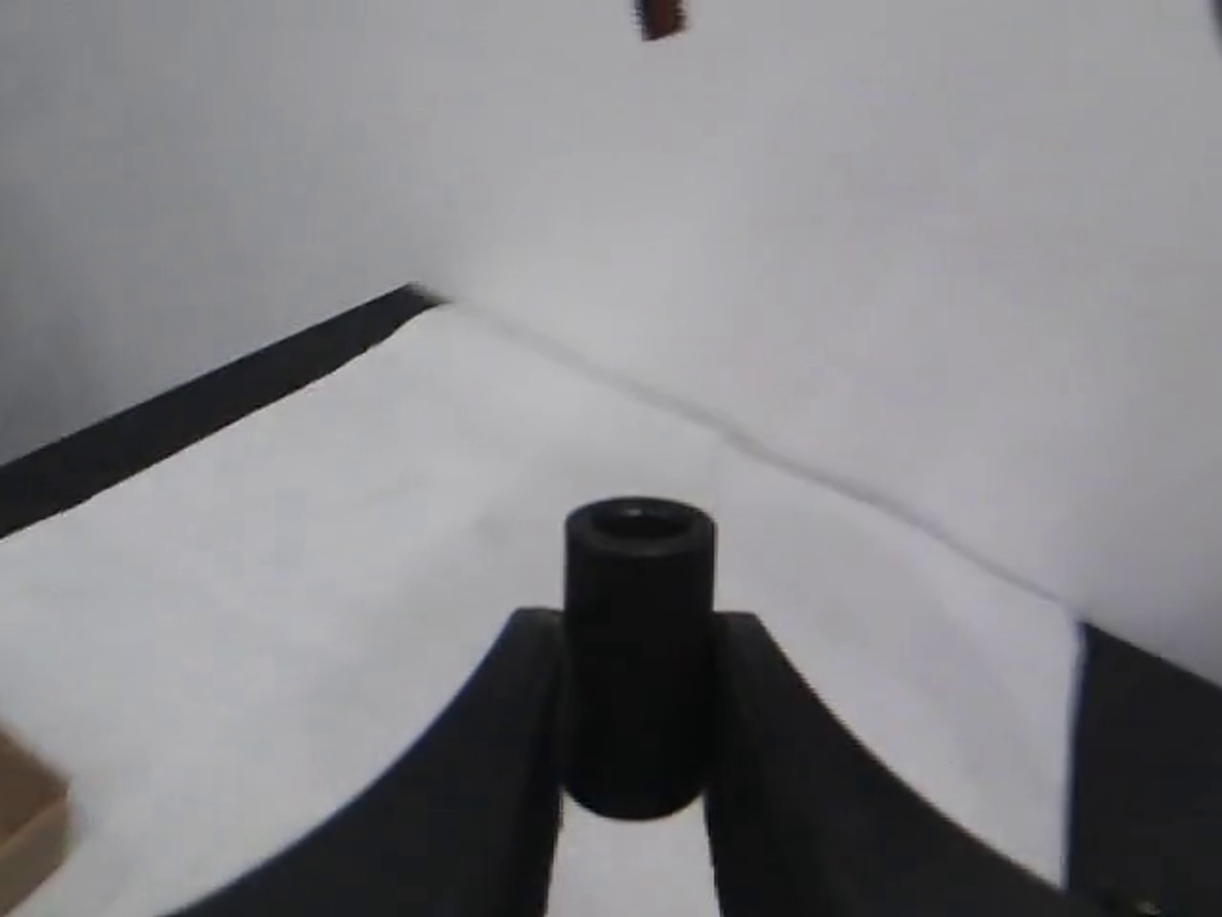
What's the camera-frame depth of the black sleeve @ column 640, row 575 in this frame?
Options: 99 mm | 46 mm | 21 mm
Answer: 99 mm
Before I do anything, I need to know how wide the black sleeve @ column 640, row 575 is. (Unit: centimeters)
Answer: 1.7 cm
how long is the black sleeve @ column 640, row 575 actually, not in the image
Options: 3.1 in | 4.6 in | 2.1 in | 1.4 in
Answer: 1.4 in
